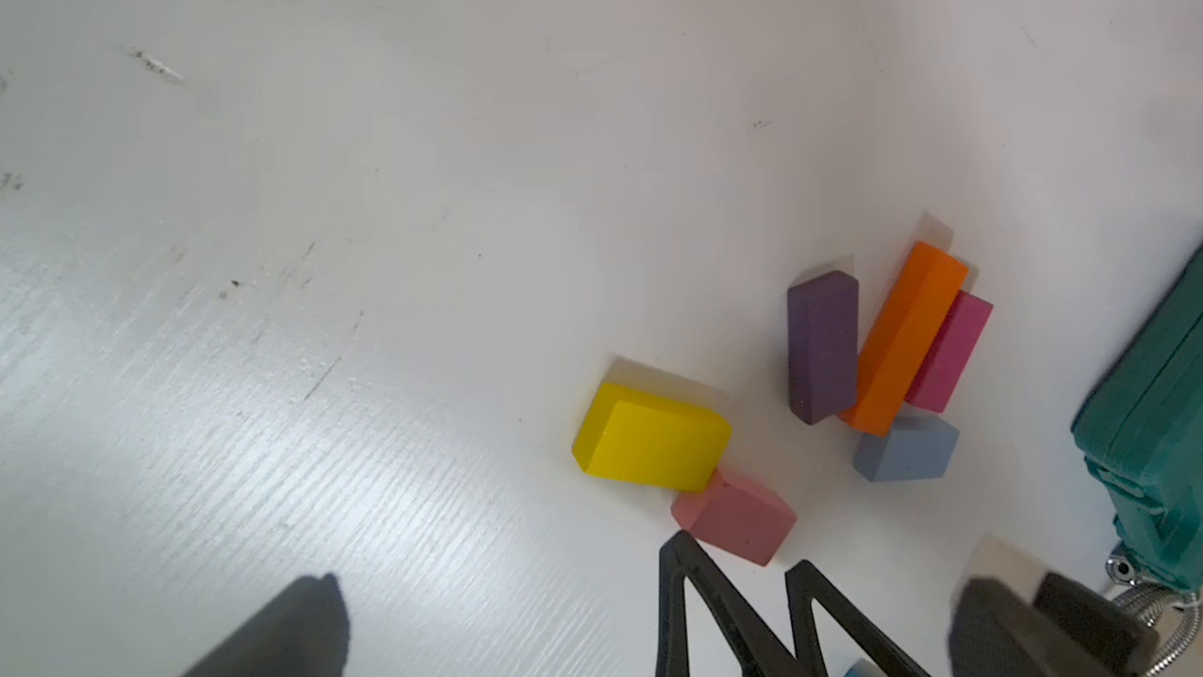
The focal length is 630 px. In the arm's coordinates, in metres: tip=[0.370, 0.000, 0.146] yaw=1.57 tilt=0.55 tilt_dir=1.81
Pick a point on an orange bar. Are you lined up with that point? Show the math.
Orange bar: pixel (918, 305)
Where the gripper would land: (438, 295)
Error right in the image ≈ 0.209 m
Error up in the image ≈ -0.042 m
Image right, in the arm's axes = (cos(yaw), sin(yaw)) = (cos(1.57), sin(1.57)) = (0.001, 1.000)
Image up, in the arm's axes = (-sin(yaw), cos(yaw)) = (-1.000, 0.001)
Move = error right × image right + error up × image up = 0.209 × (0.001, 1.000) + (-0.042) × (-1.000, 0.001) = (0.042, 0.209) m
Goal = tip + move = (0.370, 0.000) + (0.042, 0.209) = (0.412, 0.209) m
Length of the move = √(0.042² + 0.209²) = 0.213 m
Lined up (within 0.02 m)? 0.213 ≥ 0.02, so no
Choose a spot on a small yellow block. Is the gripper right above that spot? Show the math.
Small yellow block: pixel (648, 437)
Where the gripper would land: (438, 295)
Error right in the image ≈ 0.067 m
Error up in the image ≈ -0.064 m
Image right, in the arm's axes = (cos(yaw), sin(yaw)) = (cos(1.57), sin(1.57)) = (0.001, 1.000)
Image up, in the arm's axes = (-sin(yaw), cos(yaw)) = (-1.000, 0.001)
Move = error right × image right + error up × image up = 0.067 × (0.001, 1.000) + (-0.064) × (-1.000, 0.001) = (0.064, 0.067) m
Goal = tip + move = (0.370, 0.000) + (0.064, 0.067) = (0.434, 0.067) m
Length of the move = √(0.064² + 0.067²) = 0.093 m
Lined up (within 0.02 m)? 0.093 ≥ 0.02, so no
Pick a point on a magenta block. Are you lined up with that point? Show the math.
Magenta block: pixel (949, 352)
Where the gripper would land: (438, 295)
Error right in the image ≈ 0.236 m
Error up in the image ≈ -0.071 m
Image right, in the arm's axes = (cos(yaw), sin(yaw)) = (cos(1.57), sin(1.57)) = (0.001, 1.000)
Image up, in the arm's axes = (-sin(yaw), cos(yaw)) = (-1.000, 0.001)
Move = error right × image right + error up × image up = 0.236 × (0.001, 1.000) + (-0.071) × (-1.000, 0.001) = (0.071, 0.236) m
Goal = tip + move = (0.370, 0.000) + (0.071, 0.236) = (0.441, 0.236) m
Length of the move = √(0.071² + 0.236²) = 0.246 m
Lined up (within 0.02 m)? 0.246 ≥ 0.02, so no
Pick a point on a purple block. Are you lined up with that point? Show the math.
Purple block: pixel (824, 300)
Where the gripper would land: (438, 295)
Error right in the image ≈ 0.151 m
Error up in the image ≈ -0.028 m
Image right, in the arm's axes = (cos(yaw), sin(yaw)) = (cos(1.57), sin(1.57)) = (0.001, 1.000)
Image up, in the arm's axes = (-sin(yaw), cos(yaw)) = (-1.000, 0.001)
Move = error right × image right + error up × image up = 0.151 × (0.001, 1.000) + (-0.028) × (-1.000, 0.001) = (0.028, 0.151) m
Goal = tip + move = (0.370, 0.000) + (0.028, 0.151) = (0.398, 0.151) m
Length of the move = √(0.028² + 0.151²) = 0.154 m
Lined up (within 0.02 m)? 0.154 ≥ 0.02, so no
